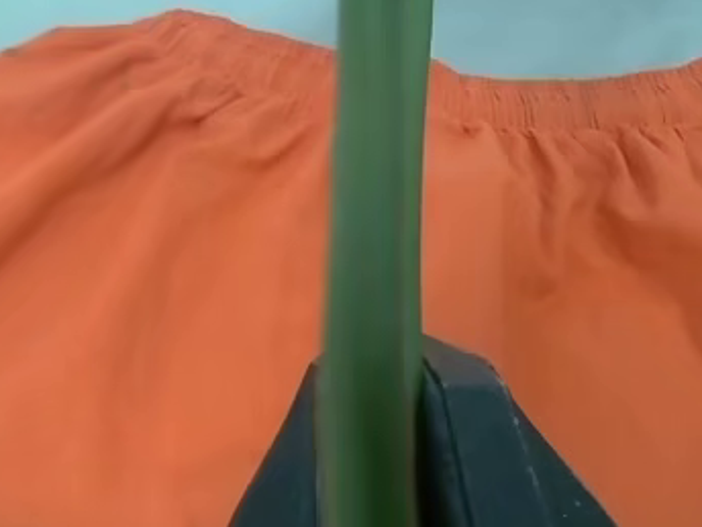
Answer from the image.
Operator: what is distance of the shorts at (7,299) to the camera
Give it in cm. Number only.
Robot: 23.7
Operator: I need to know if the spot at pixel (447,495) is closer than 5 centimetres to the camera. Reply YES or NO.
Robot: NO
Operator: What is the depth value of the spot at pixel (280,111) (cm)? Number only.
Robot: 27.8
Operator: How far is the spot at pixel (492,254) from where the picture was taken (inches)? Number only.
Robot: 9.0
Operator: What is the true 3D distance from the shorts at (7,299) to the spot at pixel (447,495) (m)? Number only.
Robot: 0.206
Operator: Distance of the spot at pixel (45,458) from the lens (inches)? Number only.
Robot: 8.5
